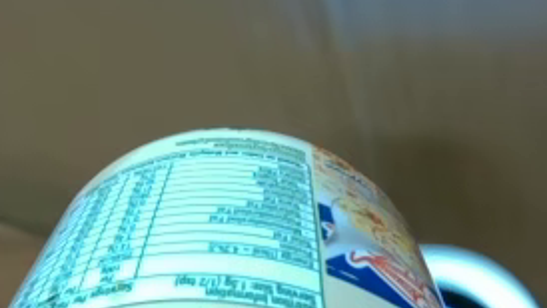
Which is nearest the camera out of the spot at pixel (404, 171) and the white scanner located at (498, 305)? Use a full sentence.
Between the spot at pixel (404, 171) and the white scanner located at (498, 305), the one more in the foreground is the white scanner located at (498, 305).
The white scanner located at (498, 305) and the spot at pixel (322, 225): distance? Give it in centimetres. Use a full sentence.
The white scanner located at (498, 305) and the spot at pixel (322, 225) are 7.7cm apart.
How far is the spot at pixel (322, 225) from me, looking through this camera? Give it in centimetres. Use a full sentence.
From the viewpoint of this photo, the spot at pixel (322, 225) is 8.4cm away.
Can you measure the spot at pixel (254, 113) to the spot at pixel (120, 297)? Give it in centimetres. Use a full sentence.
Between the spot at pixel (254, 113) and the spot at pixel (120, 297), the distance is 14.5cm.
